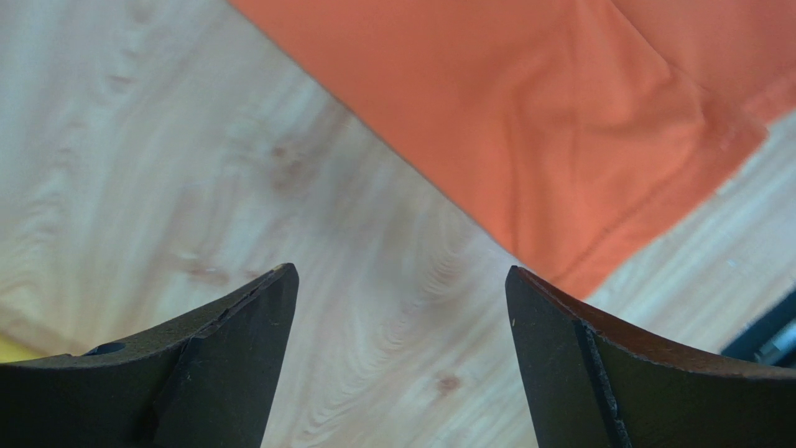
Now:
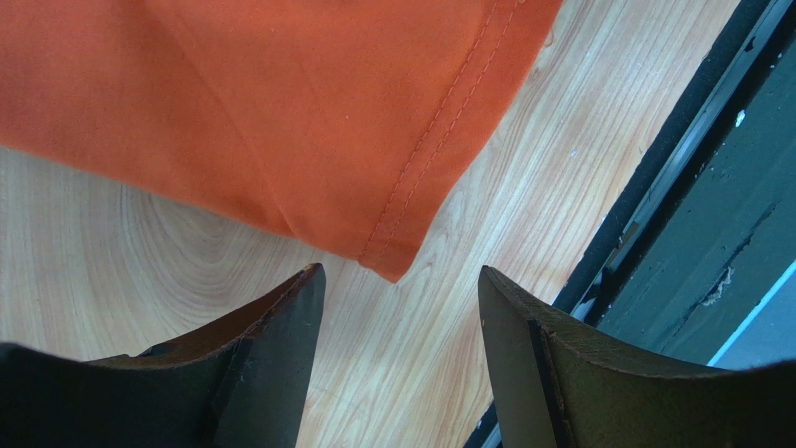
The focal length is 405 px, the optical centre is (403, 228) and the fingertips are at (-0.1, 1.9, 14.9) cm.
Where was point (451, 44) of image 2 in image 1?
[666, 162]
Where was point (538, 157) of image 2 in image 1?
[701, 257]
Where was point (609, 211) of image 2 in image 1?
[750, 325]
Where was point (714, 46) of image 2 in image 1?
out of view
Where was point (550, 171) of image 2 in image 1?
[705, 270]
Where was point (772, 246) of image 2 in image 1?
out of view
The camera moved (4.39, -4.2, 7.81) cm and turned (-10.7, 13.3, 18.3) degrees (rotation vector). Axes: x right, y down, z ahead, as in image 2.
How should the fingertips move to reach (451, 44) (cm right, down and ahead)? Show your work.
Same point in image 1: (666, 162)
Lens distortion: small
Without the rotation = (666, 162) rotated by (10.7, -13.3, -18.3) degrees = (518, 30)
Parallax in x = 518 - 451 = 67 px
Pixels from centre = 518 - 403 = 115 px
Depth = (focal length * move right - pixels from centre * move ahead) / parallax = (405 * 4.39 - 115 * 7.81) / 67 = (1777.95 - 898.15) / 67 = 879.8 / 67 = 13.1 cm
Right of the camera = (x - centre x) * depth / focal length = (451 - 403) * 13.1 / 405 = 1.6 cm
Down from the camera = (y - centre y) * depth / focal length = (44 - 228) * 13.1 / 405 = -6.0 cm
Offset = (right, down, depth) - fingertips = (1.6, -6.0, 13.1) - (-0.1, 1.9, 14.9) = (1.7, -7.9, -1.8) cm
If I closed now, would that point be between the fingertips? no
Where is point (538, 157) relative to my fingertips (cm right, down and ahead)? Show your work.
Same point in image 1: (701, 257)
Lens distortion: small
Without the rotation = (701, 257) rotated by (10.7, -13.3, -18.3) degrees = (565, 112)
Parallax in y = 112 - 157 = -45 px
Pixels from centre = 112 - 228 = -116 px
Depth = (focal length * move down - pixels from centre * move ahead) / parallax = (405 * (-4.2) - (-116) * 7.81) / (-45) = (-1701 - (-905.96)) / (-45) = -795.04 / (-45) = 17.7 cm
Right of the camera = (x - centre x) * depth / focal length = (538 - 403) * 17.7 / 405 = 5.9 cm
Down from the camera = (y - centre y) * depth / focal length = (157 - 228) * 17.7 / 405 = -3.1 cm
Offset = (right, down, depth) - fingertips = (5.9, -3.1, 17.7) - (-0.1, 1.9, 14.9) = (6.0, -5.0, 2.8) cm
If I closed now, would that point be between the fingertips? no
